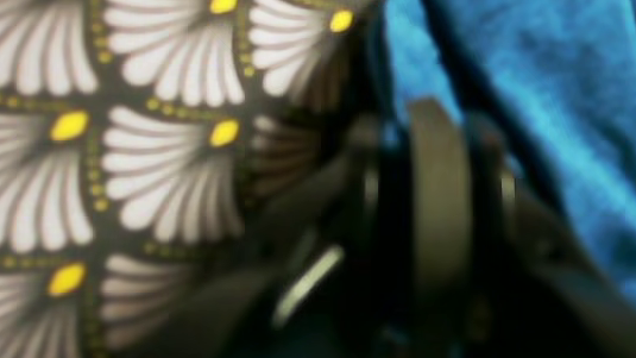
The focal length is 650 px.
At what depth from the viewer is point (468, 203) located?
96 mm

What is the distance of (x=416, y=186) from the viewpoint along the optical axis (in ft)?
0.323

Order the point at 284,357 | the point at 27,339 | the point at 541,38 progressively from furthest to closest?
the point at 541,38 > the point at 27,339 > the point at 284,357

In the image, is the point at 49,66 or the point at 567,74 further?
the point at 567,74

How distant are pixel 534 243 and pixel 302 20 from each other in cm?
8.5

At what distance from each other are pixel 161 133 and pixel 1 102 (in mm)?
27

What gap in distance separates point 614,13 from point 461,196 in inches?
4.50

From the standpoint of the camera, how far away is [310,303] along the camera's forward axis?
0.084 m

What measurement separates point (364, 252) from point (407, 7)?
84mm

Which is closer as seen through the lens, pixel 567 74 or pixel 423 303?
pixel 423 303

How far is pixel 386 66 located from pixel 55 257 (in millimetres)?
79

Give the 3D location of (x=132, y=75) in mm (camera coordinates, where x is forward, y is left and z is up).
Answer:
(130, 35, 20)

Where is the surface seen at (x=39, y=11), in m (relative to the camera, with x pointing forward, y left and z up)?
(0.124, 0.049, 0.030)

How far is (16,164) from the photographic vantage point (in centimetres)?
12.0

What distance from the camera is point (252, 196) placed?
13.8cm

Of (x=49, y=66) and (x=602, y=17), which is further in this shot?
(x=602, y=17)

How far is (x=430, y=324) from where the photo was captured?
0.098 meters

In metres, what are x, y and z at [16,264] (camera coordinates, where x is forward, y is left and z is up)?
(0.118, 0.051, -0.015)

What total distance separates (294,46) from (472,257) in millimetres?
72

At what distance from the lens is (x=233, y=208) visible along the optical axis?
0.447 ft

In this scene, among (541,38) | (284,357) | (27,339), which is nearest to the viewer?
(284,357)

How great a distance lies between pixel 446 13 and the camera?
164mm

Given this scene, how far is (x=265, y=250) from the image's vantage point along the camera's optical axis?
0.088 m
